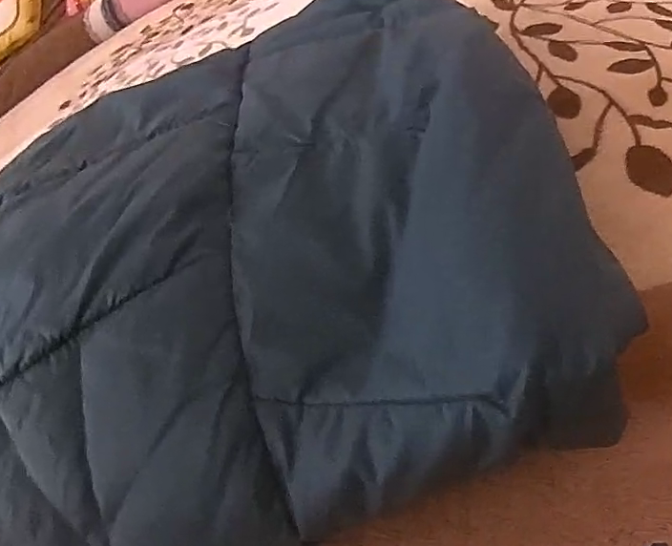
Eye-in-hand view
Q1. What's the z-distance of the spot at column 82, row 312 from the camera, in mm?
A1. roughly 193 millimeters

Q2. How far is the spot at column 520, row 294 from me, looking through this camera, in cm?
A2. roughly 13.8 centimeters

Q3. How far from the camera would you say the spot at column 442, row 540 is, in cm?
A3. roughly 16.6 centimeters

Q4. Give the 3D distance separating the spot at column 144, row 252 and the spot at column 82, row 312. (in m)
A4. roughly 0.030 meters

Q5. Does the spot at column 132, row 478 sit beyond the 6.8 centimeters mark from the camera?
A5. yes

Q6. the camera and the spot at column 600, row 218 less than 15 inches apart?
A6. yes

